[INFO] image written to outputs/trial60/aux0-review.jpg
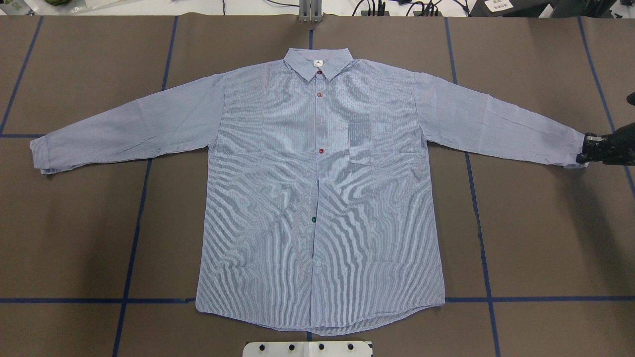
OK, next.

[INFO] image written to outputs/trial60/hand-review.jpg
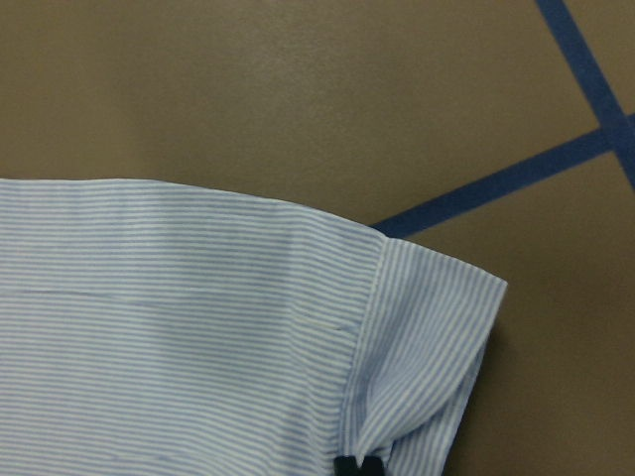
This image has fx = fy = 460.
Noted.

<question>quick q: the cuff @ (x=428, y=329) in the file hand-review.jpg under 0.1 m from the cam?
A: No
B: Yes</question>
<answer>A: No</answer>
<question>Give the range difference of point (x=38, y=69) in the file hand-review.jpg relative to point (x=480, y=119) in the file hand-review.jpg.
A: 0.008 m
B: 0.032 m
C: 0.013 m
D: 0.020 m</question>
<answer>B: 0.032 m</answer>
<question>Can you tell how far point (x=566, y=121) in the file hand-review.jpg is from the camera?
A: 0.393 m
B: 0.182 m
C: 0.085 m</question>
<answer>B: 0.182 m</answer>
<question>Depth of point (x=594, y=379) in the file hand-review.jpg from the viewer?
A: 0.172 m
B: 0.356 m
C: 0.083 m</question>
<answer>A: 0.172 m</answer>
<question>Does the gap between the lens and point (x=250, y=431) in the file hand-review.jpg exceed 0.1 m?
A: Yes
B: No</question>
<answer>A: Yes</answer>
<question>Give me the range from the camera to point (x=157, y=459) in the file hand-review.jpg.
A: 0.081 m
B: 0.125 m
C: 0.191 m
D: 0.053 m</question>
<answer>C: 0.191 m</answer>
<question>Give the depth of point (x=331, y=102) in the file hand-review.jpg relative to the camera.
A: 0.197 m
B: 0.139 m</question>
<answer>A: 0.197 m</answer>
